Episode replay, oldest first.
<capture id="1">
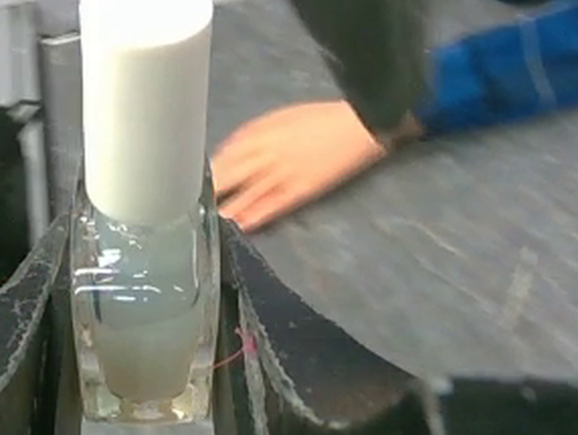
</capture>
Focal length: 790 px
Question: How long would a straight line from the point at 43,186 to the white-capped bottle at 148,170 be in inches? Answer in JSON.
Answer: {"answer_in": 22.4}

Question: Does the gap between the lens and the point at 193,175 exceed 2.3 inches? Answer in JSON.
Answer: {"answer": true}

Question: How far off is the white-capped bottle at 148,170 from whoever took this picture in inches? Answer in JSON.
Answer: {"answer_in": 3.8}

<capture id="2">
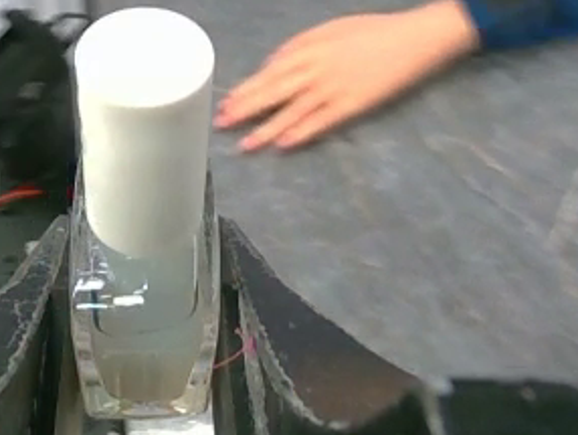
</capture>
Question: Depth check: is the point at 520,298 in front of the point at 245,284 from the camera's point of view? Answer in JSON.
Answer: {"answer": false}

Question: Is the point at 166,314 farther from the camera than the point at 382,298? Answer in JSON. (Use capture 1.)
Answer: {"answer": false}

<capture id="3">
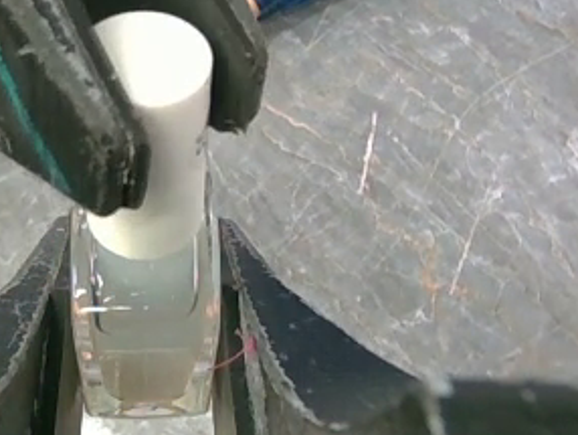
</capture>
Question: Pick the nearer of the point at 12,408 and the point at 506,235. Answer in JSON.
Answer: {"answer": "point at 12,408"}

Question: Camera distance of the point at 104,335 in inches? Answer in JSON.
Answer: {"answer_in": 4.3}

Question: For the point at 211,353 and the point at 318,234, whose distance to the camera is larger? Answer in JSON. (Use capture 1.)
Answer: {"answer": "point at 318,234"}

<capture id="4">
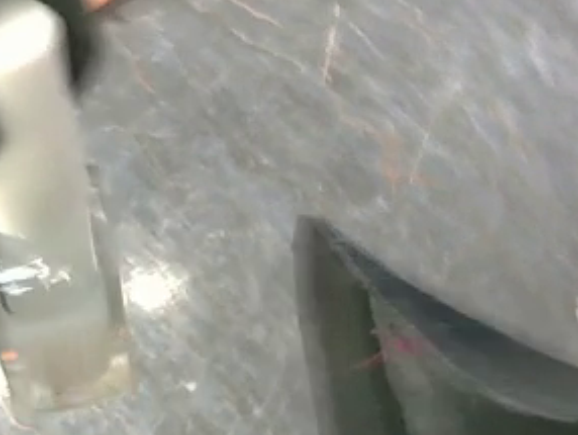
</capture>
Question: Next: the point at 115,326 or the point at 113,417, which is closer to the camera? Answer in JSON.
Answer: {"answer": "point at 115,326"}

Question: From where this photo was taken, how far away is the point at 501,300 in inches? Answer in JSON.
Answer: {"answer_in": 19.9}

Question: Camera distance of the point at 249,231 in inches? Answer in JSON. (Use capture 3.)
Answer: {"answer_in": 21.7}

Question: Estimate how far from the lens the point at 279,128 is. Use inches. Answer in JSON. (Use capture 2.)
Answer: {"answer_in": 23.4}

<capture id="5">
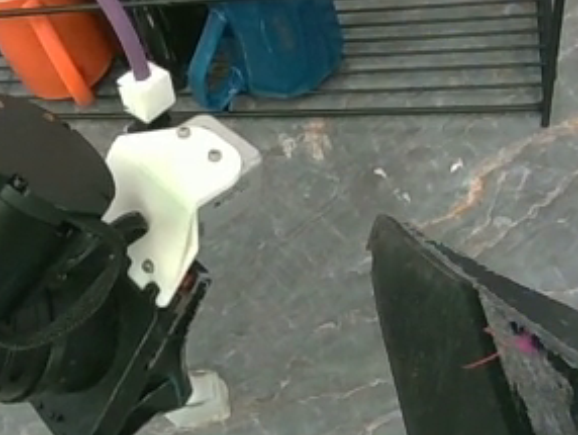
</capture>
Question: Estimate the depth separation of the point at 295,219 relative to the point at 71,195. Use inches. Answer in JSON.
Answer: {"answer_in": 11.4}

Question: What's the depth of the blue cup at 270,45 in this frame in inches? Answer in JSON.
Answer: {"answer_in": 19.9}

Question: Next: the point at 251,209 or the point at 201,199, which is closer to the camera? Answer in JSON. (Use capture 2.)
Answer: {"answer": "point at 201,199"}

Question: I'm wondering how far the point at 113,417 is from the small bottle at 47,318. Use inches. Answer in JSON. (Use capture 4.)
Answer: {"answer_in": 14.8}

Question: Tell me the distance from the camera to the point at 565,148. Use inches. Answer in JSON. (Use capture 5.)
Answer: {"answer_in": 20.4}

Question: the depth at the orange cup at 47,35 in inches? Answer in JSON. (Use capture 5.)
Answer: {"answer_in": 20.5}

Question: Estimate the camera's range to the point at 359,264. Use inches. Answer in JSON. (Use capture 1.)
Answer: {"answer_in": 23.1}

